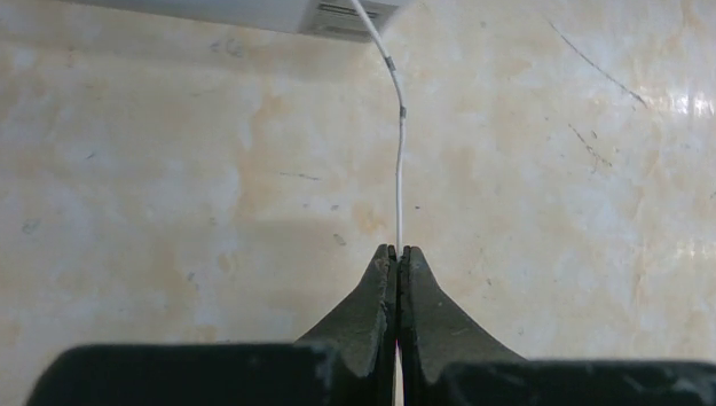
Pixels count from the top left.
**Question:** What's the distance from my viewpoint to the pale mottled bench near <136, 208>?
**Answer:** 7.4 in

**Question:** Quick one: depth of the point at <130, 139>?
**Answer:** 7.4 in

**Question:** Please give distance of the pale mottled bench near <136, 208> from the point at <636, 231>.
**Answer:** 9.1 in

